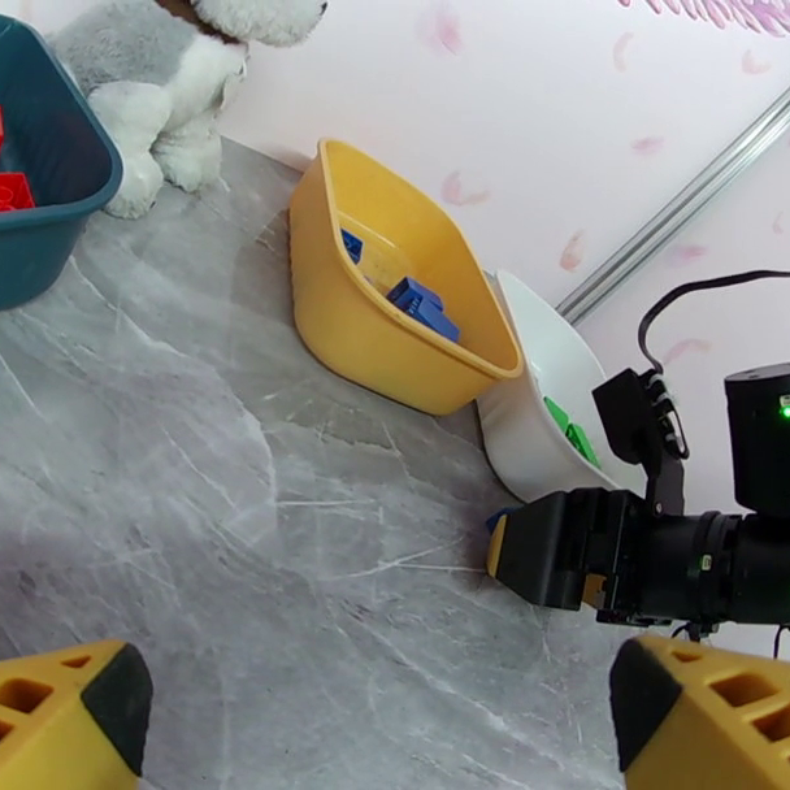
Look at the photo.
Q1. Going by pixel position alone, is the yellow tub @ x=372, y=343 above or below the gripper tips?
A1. Above.

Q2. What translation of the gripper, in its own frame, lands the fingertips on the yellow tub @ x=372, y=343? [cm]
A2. Left by 0.8 cm, down by 2.6 cm, forward by 23.2 cm.

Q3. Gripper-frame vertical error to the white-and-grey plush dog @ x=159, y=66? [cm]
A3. Up by 14.2 cm.

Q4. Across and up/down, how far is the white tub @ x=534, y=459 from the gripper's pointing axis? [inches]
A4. Right by 4.0 in, down by 4.4 in.

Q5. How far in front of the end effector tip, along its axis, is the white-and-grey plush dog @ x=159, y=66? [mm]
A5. About 238 mm.

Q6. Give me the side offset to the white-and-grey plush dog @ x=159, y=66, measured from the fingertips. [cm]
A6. Left by 12.5 cm.

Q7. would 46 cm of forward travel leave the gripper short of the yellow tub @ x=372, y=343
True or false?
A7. False.

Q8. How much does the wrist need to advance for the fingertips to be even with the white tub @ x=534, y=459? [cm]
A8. About 24.6 cm.

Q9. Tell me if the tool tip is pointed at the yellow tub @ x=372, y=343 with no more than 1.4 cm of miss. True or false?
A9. False.

